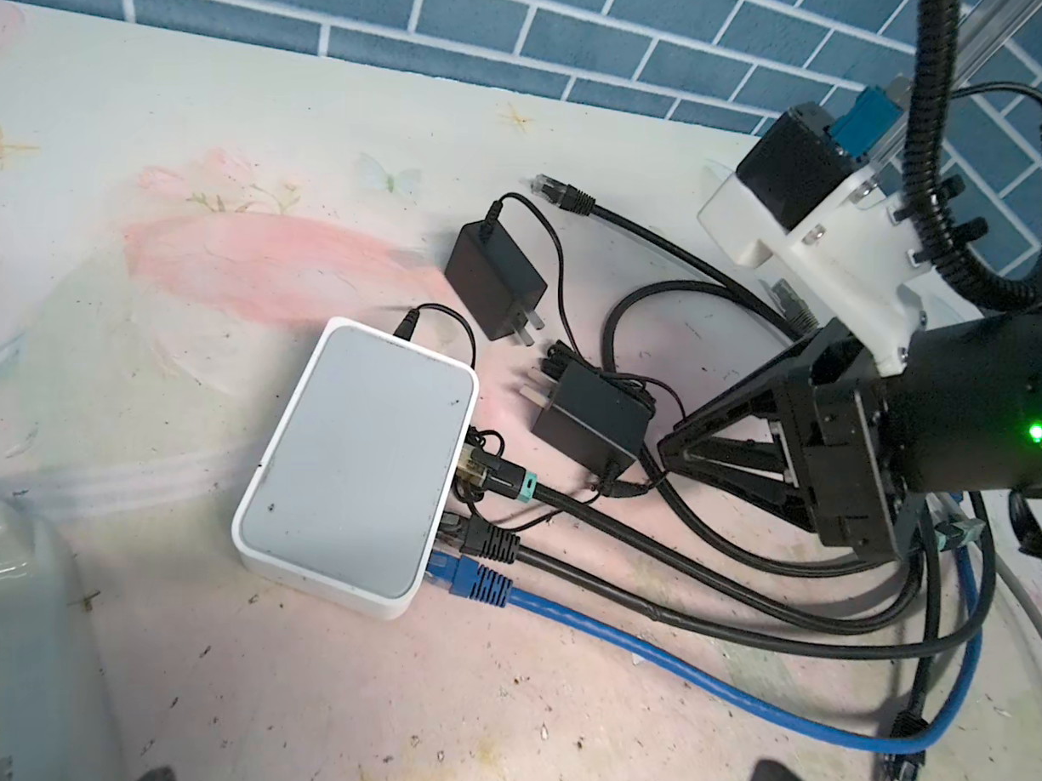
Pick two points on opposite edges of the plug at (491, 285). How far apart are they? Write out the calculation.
Actual size ≈ 4.3 cm
Endpoints: (462, 302), (531, 263)
Size in pixels = sqrt((531 - 462)^2 + (302 - 263)^2) = 79 px
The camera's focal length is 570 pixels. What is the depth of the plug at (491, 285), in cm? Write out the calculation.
Depth = focal length * actual size / size in pixels = 570 * 4.3 / 79 = 31.0 cm
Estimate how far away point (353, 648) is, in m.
0.219
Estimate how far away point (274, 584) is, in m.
0.221
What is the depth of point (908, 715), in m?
0.276
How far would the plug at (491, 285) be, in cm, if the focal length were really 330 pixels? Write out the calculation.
Depth = focal length * actual size / size in pixels = 330 * 4.3 / 79 = 18.0 cm
